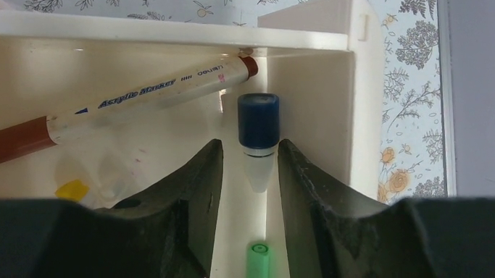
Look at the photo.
Starting above the brown-capped marker at (101, 111), does the gripper need to move left in the image to reach the blue-capped marker at (258, 120)? no
If the arm reached for the image centre instead of the brown-capped marker at (101, 111), which way would it need to shift to reach the brown-capped marker at (101, 111), left or right? left
